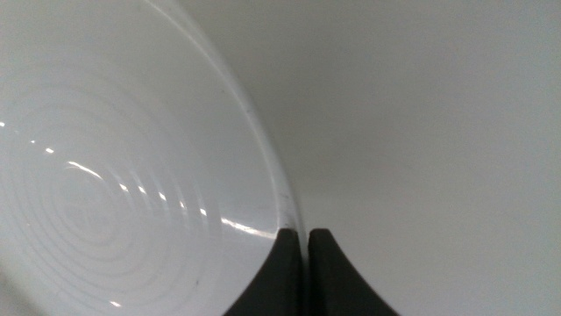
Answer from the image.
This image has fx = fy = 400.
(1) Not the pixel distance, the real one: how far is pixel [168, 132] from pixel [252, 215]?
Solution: 0.038 meters
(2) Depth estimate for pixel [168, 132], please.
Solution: 0.127 meters
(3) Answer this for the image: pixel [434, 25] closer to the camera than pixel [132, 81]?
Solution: no
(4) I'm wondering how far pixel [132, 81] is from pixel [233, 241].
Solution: 0.061 meters
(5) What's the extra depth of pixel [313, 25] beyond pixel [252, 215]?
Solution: 0.083 meters
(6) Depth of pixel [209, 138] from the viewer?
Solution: 0.126 meters
